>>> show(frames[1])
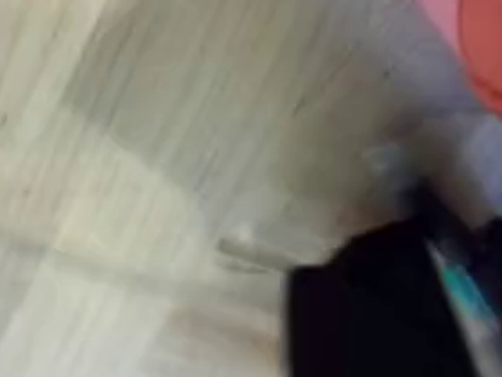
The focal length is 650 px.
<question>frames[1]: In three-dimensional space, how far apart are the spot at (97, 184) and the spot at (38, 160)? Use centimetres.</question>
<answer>1.8</answer>
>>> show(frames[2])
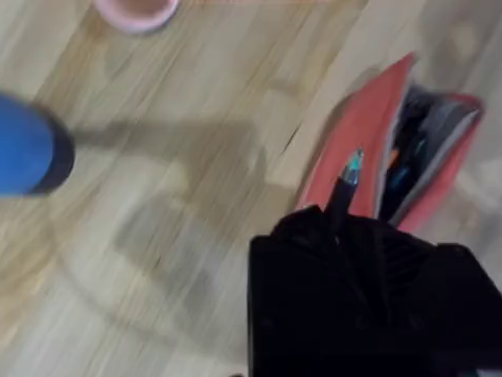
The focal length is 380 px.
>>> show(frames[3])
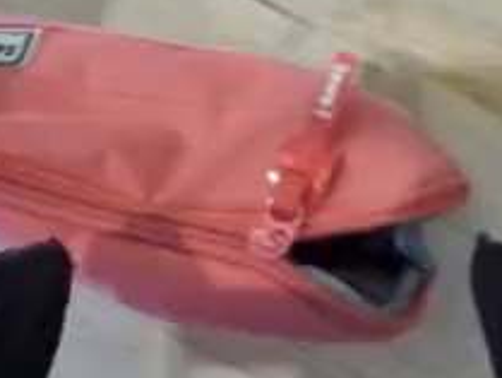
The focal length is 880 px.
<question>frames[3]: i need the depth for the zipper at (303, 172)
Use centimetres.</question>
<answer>26.8</answer>
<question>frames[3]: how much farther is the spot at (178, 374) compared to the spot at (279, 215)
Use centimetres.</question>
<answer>8.8</answer>
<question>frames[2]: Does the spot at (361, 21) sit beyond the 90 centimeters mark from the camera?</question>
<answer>No</answer>
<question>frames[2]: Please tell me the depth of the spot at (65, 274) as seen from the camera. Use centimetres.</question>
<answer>35.1</answer>
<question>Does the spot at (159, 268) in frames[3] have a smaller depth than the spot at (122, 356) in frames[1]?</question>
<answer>No</answer>
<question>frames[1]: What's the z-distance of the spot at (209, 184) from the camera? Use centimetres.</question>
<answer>19.6</answer>
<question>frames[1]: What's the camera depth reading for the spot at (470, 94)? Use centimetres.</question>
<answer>18.0</answer>
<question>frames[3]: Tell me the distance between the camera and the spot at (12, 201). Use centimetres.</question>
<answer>27.7</answer>
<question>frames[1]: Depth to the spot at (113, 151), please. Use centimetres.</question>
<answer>19.1</answer>
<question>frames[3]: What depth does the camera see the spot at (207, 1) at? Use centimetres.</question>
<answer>34.3</answer>
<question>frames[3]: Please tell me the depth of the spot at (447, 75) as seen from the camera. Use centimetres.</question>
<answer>33.3</answer>
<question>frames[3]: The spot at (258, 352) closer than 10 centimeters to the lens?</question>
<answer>No</answer>
